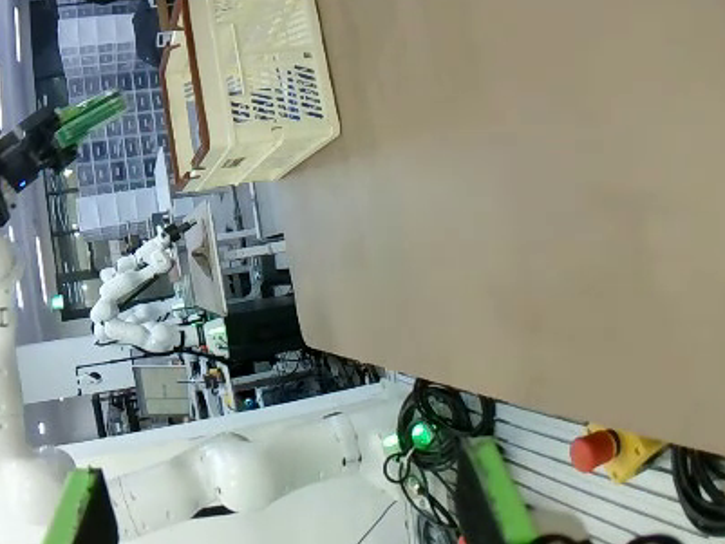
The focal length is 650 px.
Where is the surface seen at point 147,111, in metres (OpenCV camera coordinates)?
(-1.947, -1.474, 5.587)

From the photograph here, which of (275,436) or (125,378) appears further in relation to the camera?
(125,378)

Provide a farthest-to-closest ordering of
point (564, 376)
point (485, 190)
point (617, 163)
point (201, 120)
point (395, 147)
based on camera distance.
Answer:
point (201, 120)
point (395, 147)
point (485, 190)
point (564, 376)
point (617, 163)

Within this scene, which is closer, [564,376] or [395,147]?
[564,376]

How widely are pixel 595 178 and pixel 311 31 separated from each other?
23.89 inches

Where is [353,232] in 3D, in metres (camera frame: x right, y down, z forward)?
(-0.013, -0.059, 0.971)

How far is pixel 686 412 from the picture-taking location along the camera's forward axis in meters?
0.431

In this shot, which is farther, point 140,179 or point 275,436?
point 140,179

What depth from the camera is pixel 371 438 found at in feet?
3.642

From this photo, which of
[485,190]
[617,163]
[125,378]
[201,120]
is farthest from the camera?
[125,378]

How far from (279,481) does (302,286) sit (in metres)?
0.392

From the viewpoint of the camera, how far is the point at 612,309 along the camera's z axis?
496 mm

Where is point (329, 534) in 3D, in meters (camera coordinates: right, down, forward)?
(-0.074, 0.686, 1.610)

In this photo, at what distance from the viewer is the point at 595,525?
2.432 ft

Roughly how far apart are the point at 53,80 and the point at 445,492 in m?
5.711

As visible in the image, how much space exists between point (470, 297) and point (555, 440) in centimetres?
26.5

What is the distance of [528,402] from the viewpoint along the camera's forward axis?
62.3cm

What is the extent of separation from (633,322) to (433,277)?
1.055 ft

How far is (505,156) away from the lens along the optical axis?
0.591m

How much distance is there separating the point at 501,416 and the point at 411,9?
574mm

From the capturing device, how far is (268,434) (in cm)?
108.0

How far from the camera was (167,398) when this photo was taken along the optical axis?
12.961 ft

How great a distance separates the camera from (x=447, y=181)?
696 millimetres
